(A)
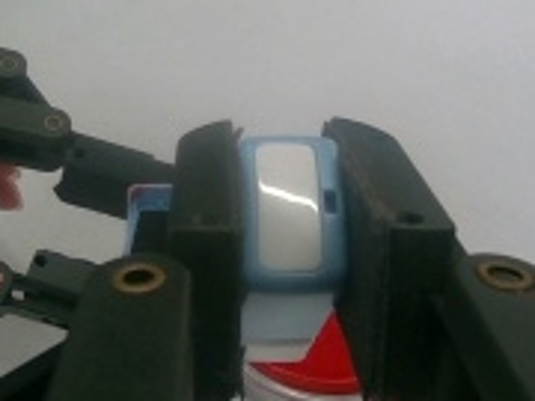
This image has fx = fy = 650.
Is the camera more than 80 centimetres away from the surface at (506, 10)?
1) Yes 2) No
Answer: 2
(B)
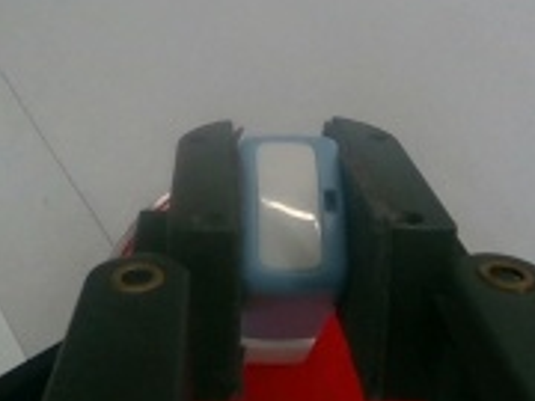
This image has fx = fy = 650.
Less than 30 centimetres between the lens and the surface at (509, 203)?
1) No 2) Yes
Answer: 2
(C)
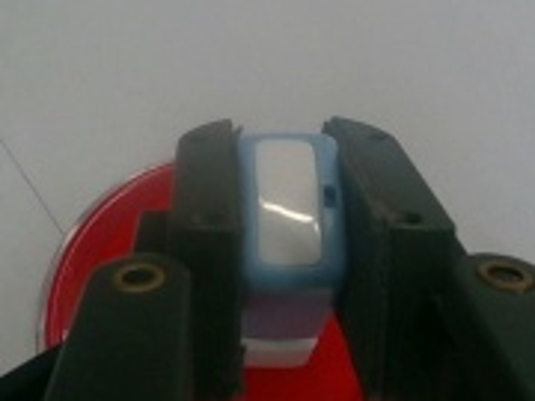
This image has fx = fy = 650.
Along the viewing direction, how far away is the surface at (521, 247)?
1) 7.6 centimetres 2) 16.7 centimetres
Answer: 2
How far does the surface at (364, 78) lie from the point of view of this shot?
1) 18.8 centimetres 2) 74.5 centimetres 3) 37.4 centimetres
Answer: 1
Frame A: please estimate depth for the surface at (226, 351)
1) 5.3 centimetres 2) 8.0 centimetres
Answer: 2
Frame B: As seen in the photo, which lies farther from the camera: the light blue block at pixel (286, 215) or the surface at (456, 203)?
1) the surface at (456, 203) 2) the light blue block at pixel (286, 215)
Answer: 1
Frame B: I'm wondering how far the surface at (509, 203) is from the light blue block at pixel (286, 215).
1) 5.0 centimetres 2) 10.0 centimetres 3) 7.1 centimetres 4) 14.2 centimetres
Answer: 2
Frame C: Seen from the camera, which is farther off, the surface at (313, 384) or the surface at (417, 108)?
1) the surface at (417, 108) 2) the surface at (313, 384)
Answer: 1
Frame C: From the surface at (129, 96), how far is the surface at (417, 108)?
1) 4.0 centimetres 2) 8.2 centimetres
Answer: 2
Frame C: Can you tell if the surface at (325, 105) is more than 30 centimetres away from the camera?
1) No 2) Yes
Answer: 1
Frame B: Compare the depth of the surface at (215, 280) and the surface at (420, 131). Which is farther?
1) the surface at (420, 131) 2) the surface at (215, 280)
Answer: 1
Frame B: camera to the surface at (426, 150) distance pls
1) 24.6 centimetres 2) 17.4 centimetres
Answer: 2
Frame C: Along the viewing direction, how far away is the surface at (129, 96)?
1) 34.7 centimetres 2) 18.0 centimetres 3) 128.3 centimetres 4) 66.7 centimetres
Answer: 2
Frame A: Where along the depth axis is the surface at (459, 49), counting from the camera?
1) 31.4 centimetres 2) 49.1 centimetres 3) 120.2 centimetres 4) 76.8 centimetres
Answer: 1
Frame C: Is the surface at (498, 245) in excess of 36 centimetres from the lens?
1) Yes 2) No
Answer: 2
